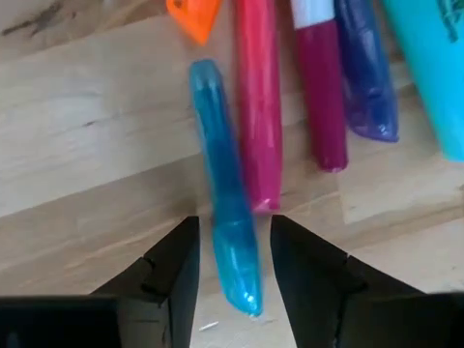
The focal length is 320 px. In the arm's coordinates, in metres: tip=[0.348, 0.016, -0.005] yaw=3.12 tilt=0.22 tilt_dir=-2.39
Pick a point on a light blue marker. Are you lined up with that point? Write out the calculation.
Light blue marker: pixel (224, 232)
Where the gripper would land: (238, 227)
Offset right in the image ≈ -0.006 m
Offset up in the image ≈ 0.000 m
Image right, in the arm's axes = (cos(yaw), sin(yaw)) = (cos(3.12), sin(3.12)) = (-1.000, 0.022)
Image up, in the arm's axes = (-sin(yaw), cos(yaw)) = (-0.022, -1.000)
Move = offset right × image right + offset up × image up = -0.006 × (-1.000, 0.022) + 0.000 × (-0.022, -1.000) = (0.006, 0.000) m
Target = tip + move = (0.348, 0.016) + (0.006, 0.000) = (0.354, 0.016) m
Length of the move = √(0.006² + 0.000²) = 0.006 m
Lined up (within 0.02 m)? 0.006 < 0.02, so yes
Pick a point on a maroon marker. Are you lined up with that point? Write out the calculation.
Maroon marker: pixel (319, 87)
Where the gripper would land: (238, 227)
Offset right in the image ≈ 0.024 m
Offset up in the image ≈ 0.047 m
Image right, in the arm's axes = (cos(yaw), sin(yaw)) = (cos(3.12), sin(3.12)) = (-1.000, 0.022)
Image up, in the arm's axes = (-sin(yaw), cos(yaw)) = (-0.022, -1.000)
Move = offset right × image right + offset up × image up = 0.024 × (-1.000, 0.022) + 0.047 × (-0.022, -1.000) = (-0.025, -0.046) m
Target = tip + move = (0.348, 0.016) + (-0.025, -0.046) = (0.323, -0.030) m
Length of the move = √((-0.025)² + (-0.046)²) = 0.052 m
Lined up (within 0.02 m)? 0.052 ≥ 0.02, so no
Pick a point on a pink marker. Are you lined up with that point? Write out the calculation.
Pink marker: pixel (258, 106)
Where the gripper would land: (238, 227)
Offset right in the image ≈ 0.004 m
Offset up in the image ≈ 0.040 m
Image right, in the arm's axes = (cos(yaw), sin(yaw)) = (cos(3.12), sin(3.12)) = (-1.000, 0.022)
Image up, in the arm's axes = (-sin(yaw), cos(yaw)) = (-0.022, -1.000)
Move = offset right × image right + offset up × image up = 0.004 × (-1.000, 0.022) + 0.040 × (-0.022, -1.000) = (-0.005, -0.040) m
Target = tip + move = (0.348, 0.016) + (-0.005, -0.040) = (0.343, -0.024) m
Length of the move = √((-0.005)² + (-0.040)²) = 0.040 m
Lined up (within 0.02 m)? 0.040 ≥ 0.02, so no
